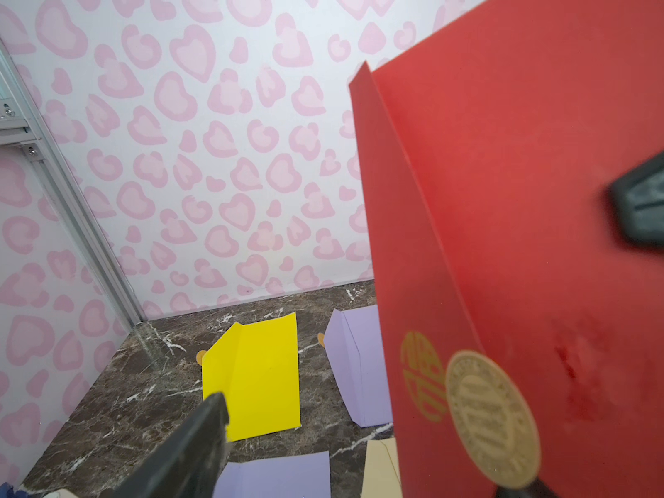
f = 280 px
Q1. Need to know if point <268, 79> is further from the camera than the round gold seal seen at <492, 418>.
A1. Yes.

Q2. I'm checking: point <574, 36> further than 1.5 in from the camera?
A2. Yes.

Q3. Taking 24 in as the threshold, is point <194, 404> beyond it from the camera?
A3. No.

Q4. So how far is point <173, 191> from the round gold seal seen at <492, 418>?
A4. 23.8 in.

